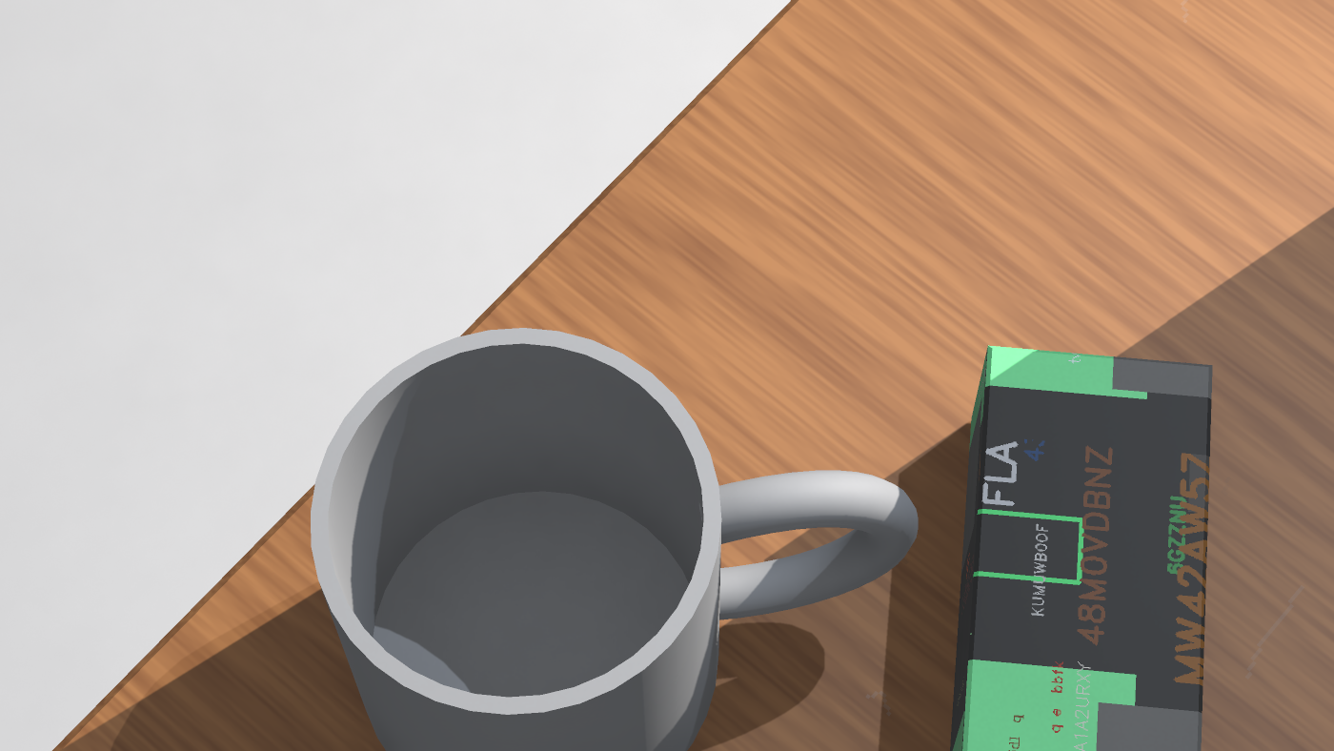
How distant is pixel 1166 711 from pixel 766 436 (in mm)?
104

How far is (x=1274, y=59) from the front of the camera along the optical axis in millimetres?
615

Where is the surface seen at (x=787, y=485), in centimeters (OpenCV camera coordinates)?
(2.1, 1.9, 50.7)

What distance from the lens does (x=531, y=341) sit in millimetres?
508

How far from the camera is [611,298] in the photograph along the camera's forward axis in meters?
0.595

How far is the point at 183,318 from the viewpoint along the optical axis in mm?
1578

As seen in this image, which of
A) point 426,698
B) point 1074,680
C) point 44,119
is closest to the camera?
point 426,698

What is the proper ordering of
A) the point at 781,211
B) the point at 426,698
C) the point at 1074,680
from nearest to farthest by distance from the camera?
the point at 426,698, the point at 1074,680, the point at 781,211

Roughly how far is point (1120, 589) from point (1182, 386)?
1.66 inches

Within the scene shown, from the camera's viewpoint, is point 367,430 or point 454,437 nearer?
point 367,430

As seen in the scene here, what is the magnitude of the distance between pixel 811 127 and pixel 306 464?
0.965 metres

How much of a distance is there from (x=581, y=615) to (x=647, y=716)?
57 millimetres

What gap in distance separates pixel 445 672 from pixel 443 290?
1030 mm

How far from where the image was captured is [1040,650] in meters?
0.526

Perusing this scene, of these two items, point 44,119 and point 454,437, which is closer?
point 454,437

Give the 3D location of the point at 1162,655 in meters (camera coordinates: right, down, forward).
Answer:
(0.089, 0.050, 0.525)

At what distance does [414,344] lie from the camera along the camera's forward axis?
61.83 inches

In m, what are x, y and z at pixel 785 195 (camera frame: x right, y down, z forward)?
(0.024, -0.037, 0.604)

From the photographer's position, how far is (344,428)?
0.502m

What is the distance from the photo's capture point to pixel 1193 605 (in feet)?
1.735

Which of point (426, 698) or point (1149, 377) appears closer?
point (426, 698)

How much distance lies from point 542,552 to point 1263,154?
172 mm

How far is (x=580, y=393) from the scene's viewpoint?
0.524 m
